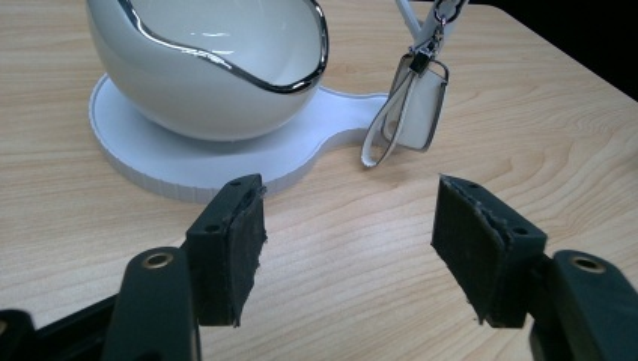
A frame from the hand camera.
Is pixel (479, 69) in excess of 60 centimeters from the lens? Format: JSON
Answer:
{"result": false}
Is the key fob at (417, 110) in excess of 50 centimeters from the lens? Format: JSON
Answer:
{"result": false}
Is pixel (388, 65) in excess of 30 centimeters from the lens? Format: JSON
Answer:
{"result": true}
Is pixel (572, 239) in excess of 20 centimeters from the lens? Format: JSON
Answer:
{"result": true}
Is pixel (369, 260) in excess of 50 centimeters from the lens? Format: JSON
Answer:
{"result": false}
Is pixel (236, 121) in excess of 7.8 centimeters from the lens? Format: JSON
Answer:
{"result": true}
